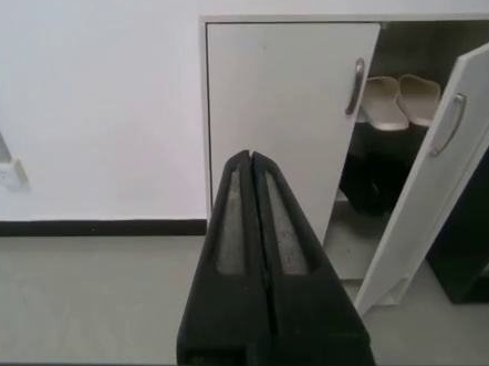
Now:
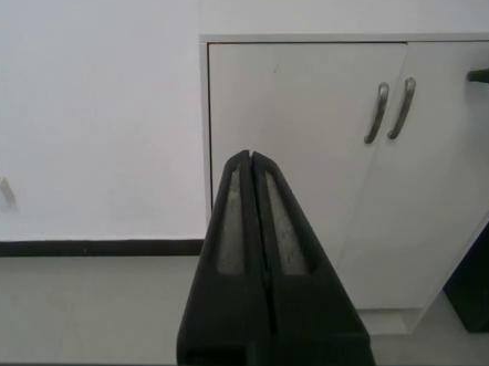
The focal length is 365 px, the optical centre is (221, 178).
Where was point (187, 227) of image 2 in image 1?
[187, 207]
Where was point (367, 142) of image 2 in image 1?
[348, 113]
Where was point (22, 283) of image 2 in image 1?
[34, 260]
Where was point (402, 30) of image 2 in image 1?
[374, 12]
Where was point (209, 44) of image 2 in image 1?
[207, 24]
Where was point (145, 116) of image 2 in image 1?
[150, 100]
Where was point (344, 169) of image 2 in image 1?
[328, 140]
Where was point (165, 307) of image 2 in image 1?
[168, 282]
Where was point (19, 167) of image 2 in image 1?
[32, 149]
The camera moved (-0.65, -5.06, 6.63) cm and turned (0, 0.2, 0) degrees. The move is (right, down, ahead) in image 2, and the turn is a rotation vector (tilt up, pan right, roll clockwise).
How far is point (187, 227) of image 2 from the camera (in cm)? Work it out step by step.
In image 1: (187, 207)
Lens distortion: small
Without the rotation = (187, 207) rotated by (0, -0.2, 0) degrees = (186, 207)
Disparity in y = 207 - 227 = -20 px
Pixels from centre = 207 - 178 = 29 px
Depth = (focal length * move down - pixels from centre * move ahead) / disparity = (365 * (-5.06) - 29 * 6.63) / (-20) = (-1846.9 - 192.27) / (-20) = -2039.17 / (-20) = 102.0 cm
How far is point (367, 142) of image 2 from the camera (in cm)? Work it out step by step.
In image 1: (348, 113)
Lens distortion: small
Without the rotation = (348, 113) rotated by (0, -0.2, 0) degrees = (347, 113)
Disparity in y = 113 - 142 = -29 px
Pixels from centre = 113 - 178 = -65 px
Depth = (focal length * move down - pixels from centre * move ahead) / disparity = (365 * (-5.06) - (-65) * 6.63) / (-29) = (-1846.9 - (-430.95)) / (-29) = -1415.95 / (-29) = 48.8 cm
